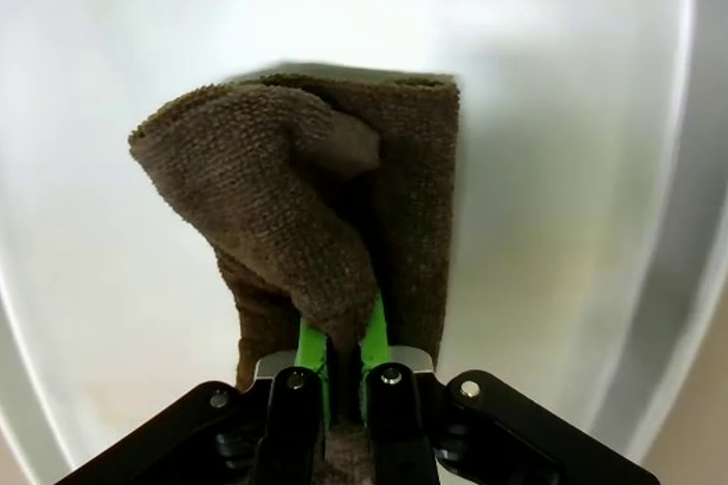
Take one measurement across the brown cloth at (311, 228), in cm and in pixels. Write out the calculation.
True span ≈ 7.1 cm
Opposite edges: (286, 76), (330, 339)
Span in the image = √((330 - 286)² + (339 - 76)²) = 267 px
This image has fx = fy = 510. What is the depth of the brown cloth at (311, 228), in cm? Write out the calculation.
Distance from the camera = focal length · true span / span in the image = 510 · 7.1 / 267 = 13.6 cm
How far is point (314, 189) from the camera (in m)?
0.125
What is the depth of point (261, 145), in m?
0.117
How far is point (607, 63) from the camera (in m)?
0.123
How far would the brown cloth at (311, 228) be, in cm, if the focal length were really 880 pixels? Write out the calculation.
Distance from the camera = focal length · true span / span in the image = 880 · 7.1 / 267 = 23.4 cm
